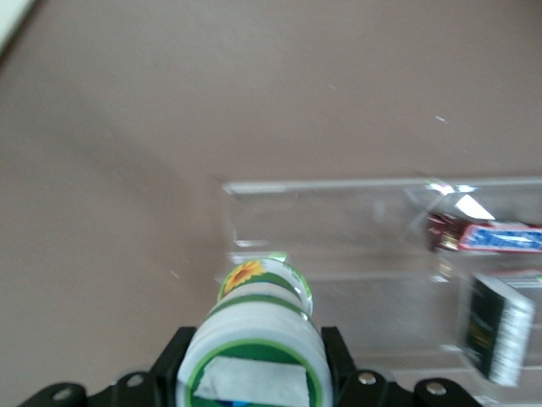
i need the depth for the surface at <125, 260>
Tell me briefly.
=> 17.1 in or so.
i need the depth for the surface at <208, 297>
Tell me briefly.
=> 17.2 in or so.
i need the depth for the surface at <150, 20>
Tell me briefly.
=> 15.6 in or so.
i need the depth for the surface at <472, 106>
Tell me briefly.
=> 15.5 in or so.
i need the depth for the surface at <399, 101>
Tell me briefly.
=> 15.6 in or so.
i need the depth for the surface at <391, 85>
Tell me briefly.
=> 15.6 in or so.
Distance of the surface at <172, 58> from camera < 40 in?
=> yes
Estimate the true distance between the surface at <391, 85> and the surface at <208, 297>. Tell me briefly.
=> Roughly 12.4 in.
